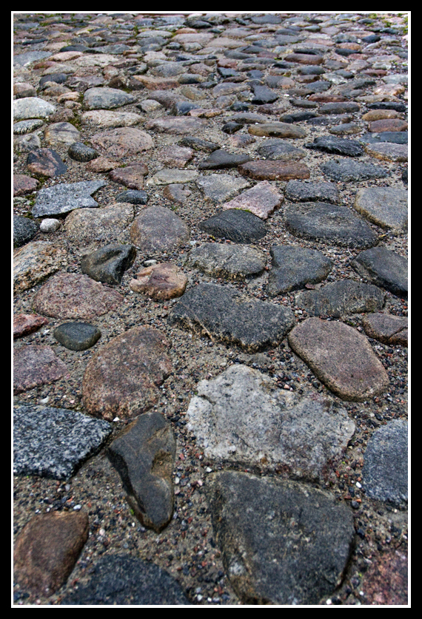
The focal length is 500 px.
Q1. Depth-wise, which is further back, the dark stone in foreground at column 279, row 538 or the smooth worn stone at column 268, row 429?
[a] the dark stone in foreground
[b] the smooth worn stone
A1. b

Q2. Depth-wise, which is further back, the spot at column 88, row 495 or the flat black stone at column 235, row 226?
[a] the flat black stone at column 235, row 226
[b] the spot at column 88, row 495
A2. a

Q3. Depth-wise, which is further back, the reddish brown stone at column 49, row 550 or the spot at column 134, row 211?
[a] the spot at column 134, row 211
[b] the reddish brown stone at column 49, row 550
A3. a

Q4. In this picture, how far from the camera is the spot at column 337, row 392?
[a] 135.7 centimetres
[b] 78.8 centimetres
A4. b

Q5. What's the distance from my viewpoint to the spot at column 212, row 362?
[a] 83.7 centimetres
[b] 118.6 centimetres
[c] 59.1 centimetres
[d] 168.1 centimetres
A5. a

Q6. I'm wondering how far the smooth worn stone at column 268, row 429 is from the reddish brown stone at column 49, row 550.
[a] 22.2 centimetres
[b] 47.9 centimetres
[c] 32.6 centimetres
A6. c

